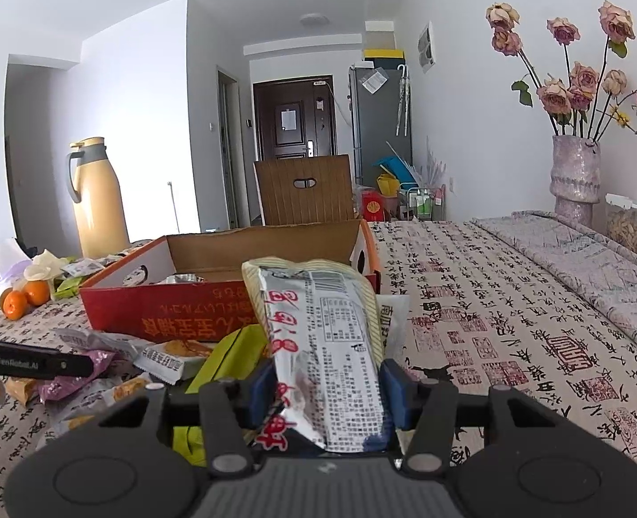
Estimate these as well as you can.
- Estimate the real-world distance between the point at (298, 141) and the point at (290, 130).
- 21.8 cm
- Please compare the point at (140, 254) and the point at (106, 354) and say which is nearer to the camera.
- the point at (106, 354)
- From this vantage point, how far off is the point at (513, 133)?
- 106.8 cm
